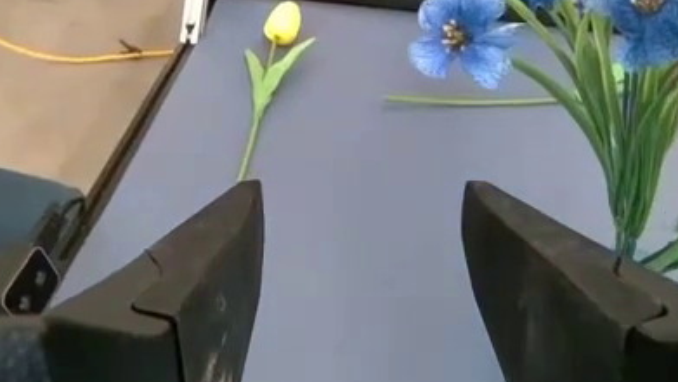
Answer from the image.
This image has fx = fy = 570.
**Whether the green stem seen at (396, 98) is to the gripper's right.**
Yes.

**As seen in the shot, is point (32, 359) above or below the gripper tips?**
Below.

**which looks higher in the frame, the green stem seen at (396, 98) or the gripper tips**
The green stem seen at (396, 98).

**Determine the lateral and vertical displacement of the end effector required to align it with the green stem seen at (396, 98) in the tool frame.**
Right 6.9 centimeters / down 12.2 centimeters.

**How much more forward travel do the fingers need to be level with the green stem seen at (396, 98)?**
About 41.2 centimeters.

